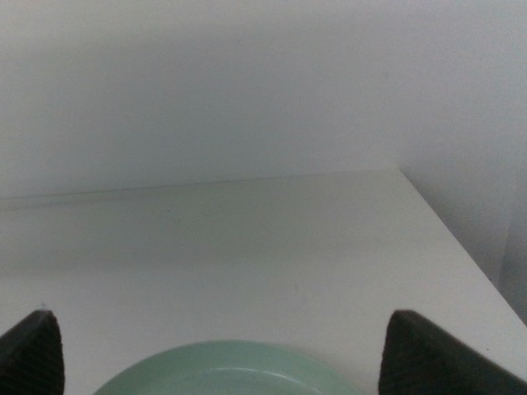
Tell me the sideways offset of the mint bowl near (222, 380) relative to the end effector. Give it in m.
0.014 m to the right.
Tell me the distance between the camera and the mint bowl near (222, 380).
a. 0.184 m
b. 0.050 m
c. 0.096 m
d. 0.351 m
d
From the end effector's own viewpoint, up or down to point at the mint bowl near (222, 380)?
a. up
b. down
b
